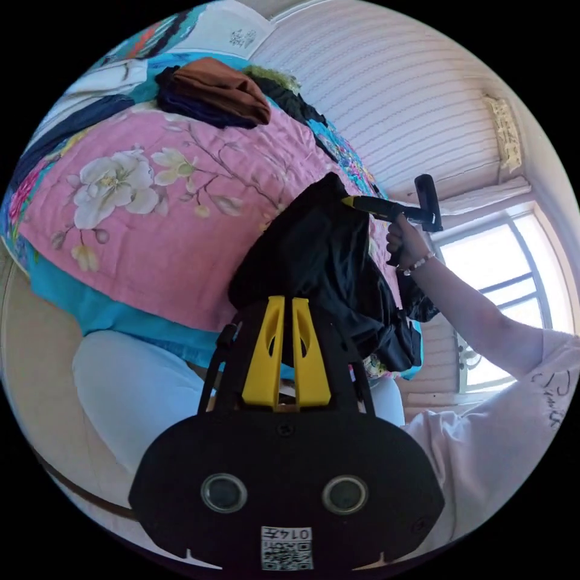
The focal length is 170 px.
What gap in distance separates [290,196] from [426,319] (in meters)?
1.156

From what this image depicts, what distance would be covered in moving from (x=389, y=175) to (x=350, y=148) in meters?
0.725

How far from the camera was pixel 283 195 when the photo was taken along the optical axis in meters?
0.327

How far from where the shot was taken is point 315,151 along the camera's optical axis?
53.2 cm

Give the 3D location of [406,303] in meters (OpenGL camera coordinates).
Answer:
(0.661, -0.044, -0.856)

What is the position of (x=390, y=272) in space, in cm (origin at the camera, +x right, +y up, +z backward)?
(52.4, 12.3, -81.3)

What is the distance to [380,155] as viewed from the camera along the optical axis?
147.0 cm

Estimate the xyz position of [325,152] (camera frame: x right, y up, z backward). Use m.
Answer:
(0.167, 0.697, -0.648)

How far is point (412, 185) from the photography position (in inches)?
65.00

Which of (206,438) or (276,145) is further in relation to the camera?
(276,145)

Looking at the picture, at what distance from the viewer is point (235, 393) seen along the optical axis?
0.060 meters

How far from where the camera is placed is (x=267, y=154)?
330 mm

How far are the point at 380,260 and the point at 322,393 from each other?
820mm

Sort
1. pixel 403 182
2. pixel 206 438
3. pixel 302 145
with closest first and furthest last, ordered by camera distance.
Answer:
1. pixel 206 438
2. pixel 302 145
3. pixel 403 182

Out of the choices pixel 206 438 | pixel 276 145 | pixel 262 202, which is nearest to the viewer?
pixel 206 438

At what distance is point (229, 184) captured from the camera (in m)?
0.240

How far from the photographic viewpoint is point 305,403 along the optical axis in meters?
0.059

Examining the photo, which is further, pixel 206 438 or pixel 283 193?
pixel 283 193

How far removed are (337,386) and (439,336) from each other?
213.0 centimetres

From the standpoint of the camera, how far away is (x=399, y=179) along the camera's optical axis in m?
1.666

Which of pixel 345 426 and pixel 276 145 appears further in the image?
pixel 276 145

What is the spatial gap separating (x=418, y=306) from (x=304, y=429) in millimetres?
1155

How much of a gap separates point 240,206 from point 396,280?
918 mm
